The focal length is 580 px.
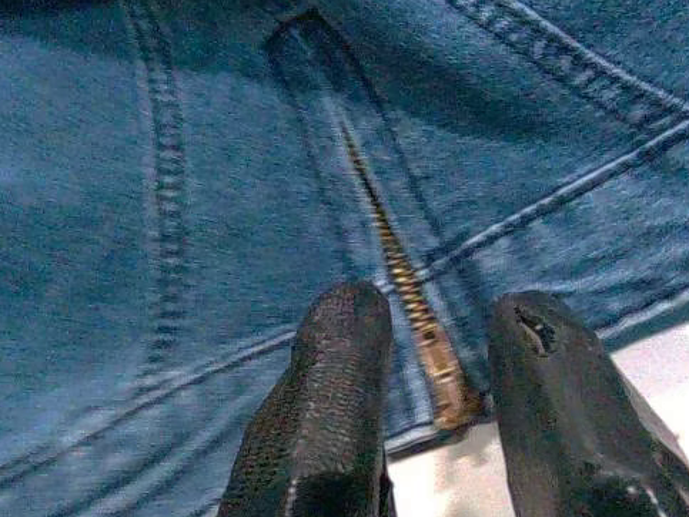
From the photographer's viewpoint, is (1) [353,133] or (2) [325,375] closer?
(2) [325,375]

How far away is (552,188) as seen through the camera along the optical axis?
0.376 ft

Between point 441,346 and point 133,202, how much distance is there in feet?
0.27

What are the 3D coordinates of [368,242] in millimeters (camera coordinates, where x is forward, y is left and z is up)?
(129, -5, 3)

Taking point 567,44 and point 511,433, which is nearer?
point 511,433

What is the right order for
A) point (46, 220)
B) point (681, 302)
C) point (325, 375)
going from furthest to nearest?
1. point (46, 220)
2. point (681, 302)
3. point (325, 375)

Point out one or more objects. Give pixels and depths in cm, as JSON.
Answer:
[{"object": "brass zipper", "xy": [411, 305], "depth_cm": 12.4}]

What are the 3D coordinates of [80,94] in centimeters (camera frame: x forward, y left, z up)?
(15.3, 6.6, 4.1)

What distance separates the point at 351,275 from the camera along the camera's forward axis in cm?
13.1

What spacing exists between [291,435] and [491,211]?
0.07 metres

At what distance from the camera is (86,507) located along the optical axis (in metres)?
0.14

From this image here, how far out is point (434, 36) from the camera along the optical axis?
116mm

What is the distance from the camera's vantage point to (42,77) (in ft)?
0.51

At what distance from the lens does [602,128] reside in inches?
4.40

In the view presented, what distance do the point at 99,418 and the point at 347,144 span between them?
0.09 m

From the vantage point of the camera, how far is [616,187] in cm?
11.1

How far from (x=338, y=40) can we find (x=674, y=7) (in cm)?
6.8

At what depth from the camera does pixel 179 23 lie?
141mm
